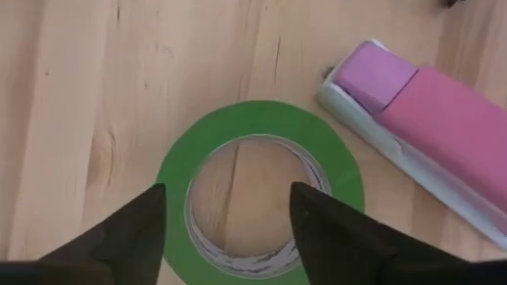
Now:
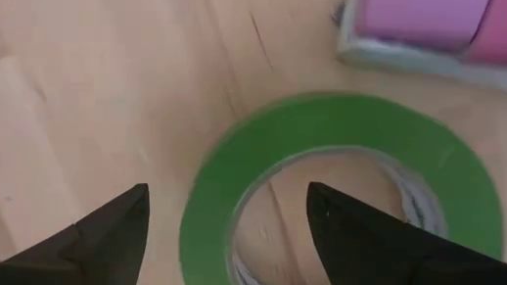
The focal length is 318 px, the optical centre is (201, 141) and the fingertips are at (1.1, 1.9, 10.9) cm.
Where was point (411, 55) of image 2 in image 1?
[353, 106]
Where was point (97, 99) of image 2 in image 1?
[155, 41]
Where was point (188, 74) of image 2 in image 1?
[222, 60]
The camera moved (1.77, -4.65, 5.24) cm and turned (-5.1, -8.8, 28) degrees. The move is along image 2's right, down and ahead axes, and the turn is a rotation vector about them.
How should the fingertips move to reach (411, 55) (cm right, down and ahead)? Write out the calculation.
Same point in image 1: (353, 106)
Lens distortion: small
Without the rotation = (353, 106) rotated by (5.1, 8.8, -28) degrees = (374, -14)
Parallax in y = -14 - 55 = -69 px
Pixels from centre = -14 - 141 = -155 px
Depth = (focal length × move down - pixels from centre × move ahead) / parallax = (318 × (-4.65) - (-155) × 5.24) / (-69) = (-1478.7 - (-812.2)) / (-69) = -666.5 / (-69) = 9.7 cm
Right of the camera = (x - centre x) × depth / focal length = (411 - 201) × 9.7 / 318 = 6.4 cm
Down from the camera = (y - centre y) × depth / focal length = (55 - 141) × 9.7 / 318 = -2.6 cm
Offset = (right, down, depth) - fingertips = (6.4, -2.6, 9.7) - (1.1, 1.9, 10.9) = (5.3, -4.5, -1.2) cm
Between the fingers? no
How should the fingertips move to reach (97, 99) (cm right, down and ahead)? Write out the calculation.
Same point in image 1: (155, 41)
Lens distortion: small
Without the rotation = (155, 41) rotated by (5.1, 8.8, -28) degrees = (153, 35)
Parallax in y = 35 - 99 = -64 px
Pixels from centre = 35 - 141 = -106 px
Depth = (focal length × move down - pixels from centre × move ahead) / parallax = (318 × (-4.65) - (-106) × 5.24) / (-64) = (-1478.7 - (-555.44)) / (-64) = -923.26 / (-64) = 14.4 cm
Right of the camera = (x - centre x) × depth / focal length = (97 - 201) × 14.4 / 318 = -4.7 cm
Down from the camera = (y - centre y) × depth / focal length = (99 - 141) × 14.4 / 318 = -1.9 cm
Offset = (right, down, depth) - fingertips = (-4.7, -1.9, 14.4) - (1.1, 1.9, 10.9) = (-5.8, -3.8, 3.5) cm
Between the fingers? no
